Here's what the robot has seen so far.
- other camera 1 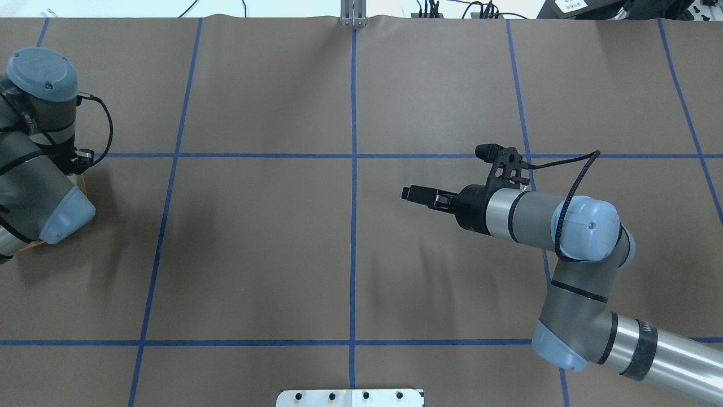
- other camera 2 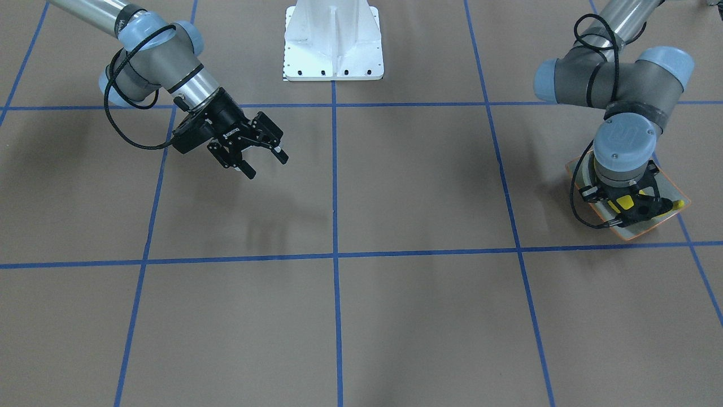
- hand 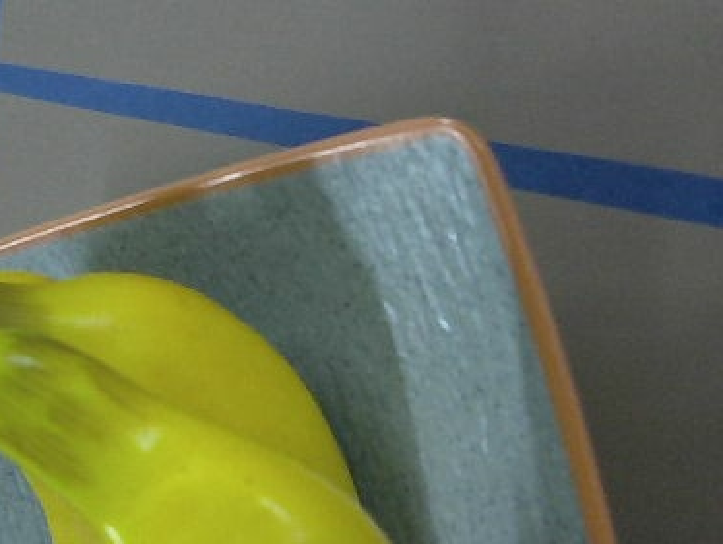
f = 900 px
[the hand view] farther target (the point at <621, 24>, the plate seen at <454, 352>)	point at <621, 24>
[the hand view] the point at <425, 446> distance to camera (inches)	7.0
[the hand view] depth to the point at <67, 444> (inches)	5.2
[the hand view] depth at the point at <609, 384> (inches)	8.3
